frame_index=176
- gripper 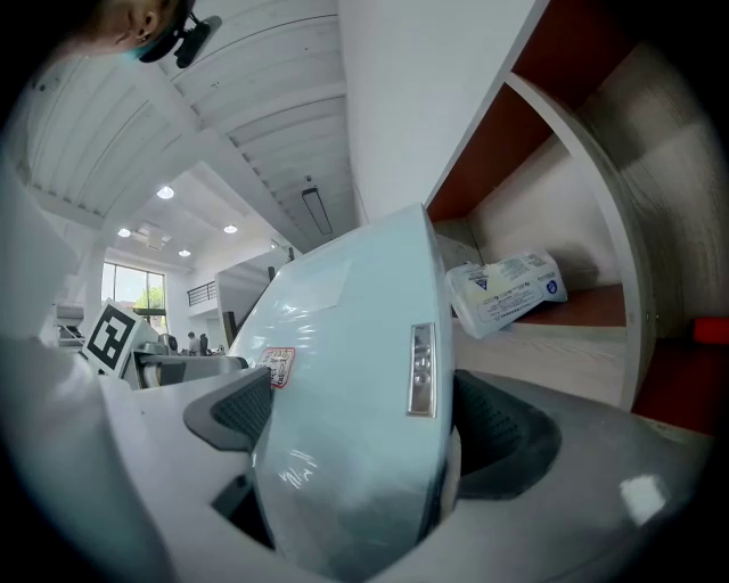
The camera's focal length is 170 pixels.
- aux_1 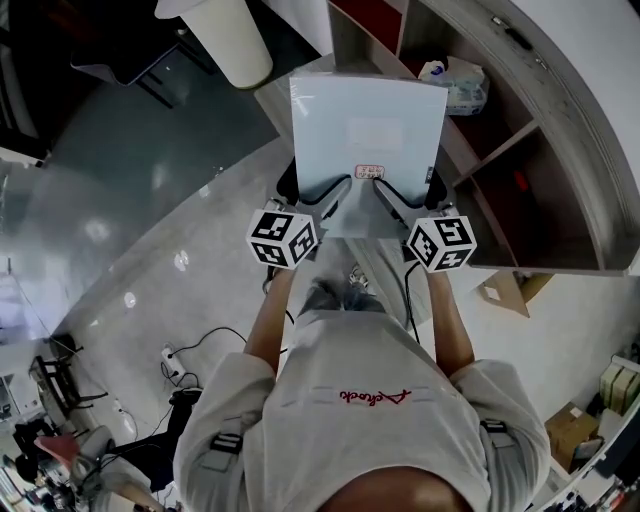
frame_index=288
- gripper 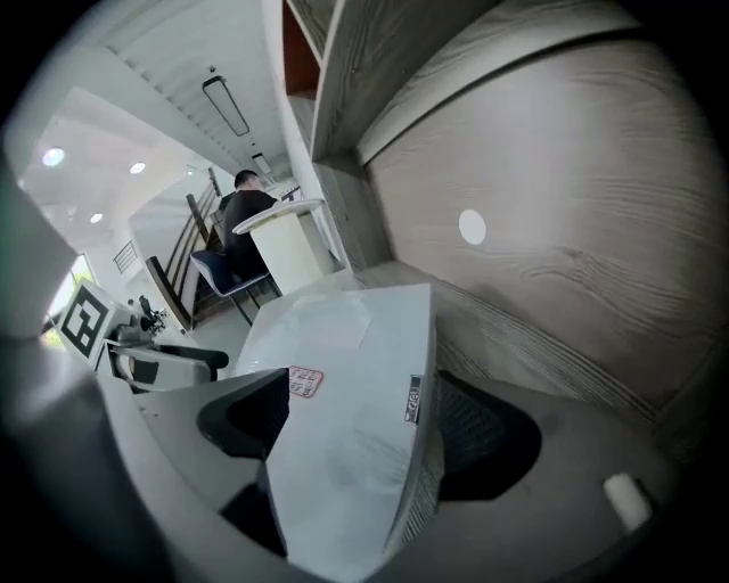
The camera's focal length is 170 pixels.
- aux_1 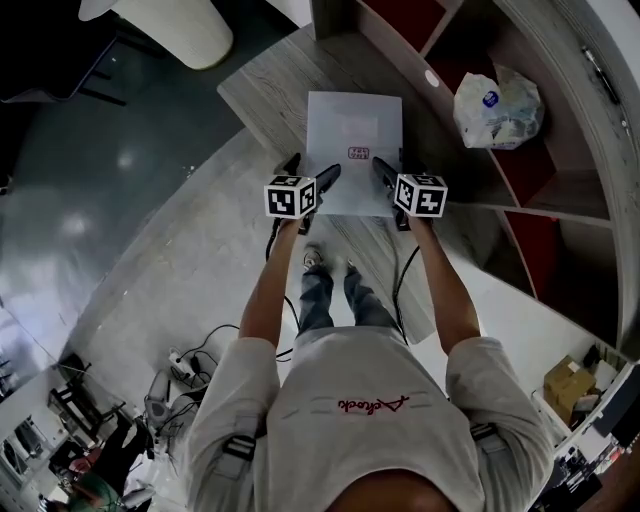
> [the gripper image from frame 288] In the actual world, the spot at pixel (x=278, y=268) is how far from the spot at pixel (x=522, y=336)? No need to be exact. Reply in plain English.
My estimate is 1084 mm.
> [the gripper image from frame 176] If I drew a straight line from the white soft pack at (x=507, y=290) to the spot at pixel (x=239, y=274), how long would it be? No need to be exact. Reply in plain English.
Roughly 4374 mm.
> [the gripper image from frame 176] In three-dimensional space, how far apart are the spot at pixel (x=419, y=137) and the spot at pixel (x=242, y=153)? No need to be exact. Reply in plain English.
Just about 1899 mm.
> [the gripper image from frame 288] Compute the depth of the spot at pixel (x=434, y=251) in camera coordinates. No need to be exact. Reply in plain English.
Looks like 318 mm.
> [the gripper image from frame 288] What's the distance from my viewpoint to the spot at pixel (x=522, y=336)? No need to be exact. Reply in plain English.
Approximately 168 mm.
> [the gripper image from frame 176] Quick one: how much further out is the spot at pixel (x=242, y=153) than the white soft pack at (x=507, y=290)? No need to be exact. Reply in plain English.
The spot at pixel (x=242, y=153) sits 1098 mm further back.
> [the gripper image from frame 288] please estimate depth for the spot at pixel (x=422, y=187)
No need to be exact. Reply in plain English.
Its depth is about 263 mm.
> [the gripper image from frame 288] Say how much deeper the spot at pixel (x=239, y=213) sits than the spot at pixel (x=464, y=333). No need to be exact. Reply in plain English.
It's 805 mm deeper.
